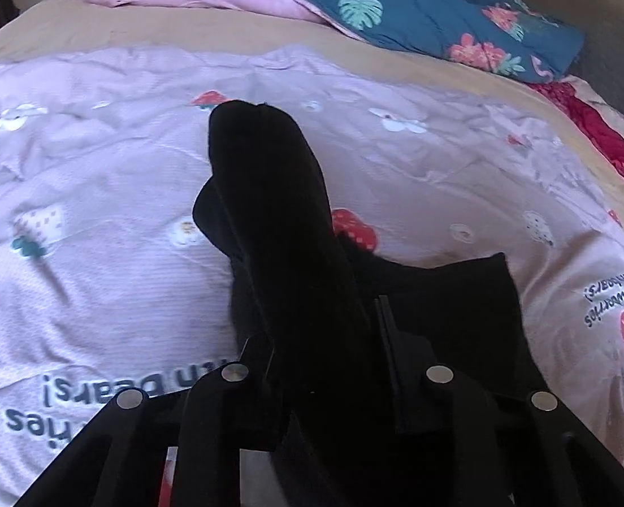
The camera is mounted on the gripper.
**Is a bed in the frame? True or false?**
true

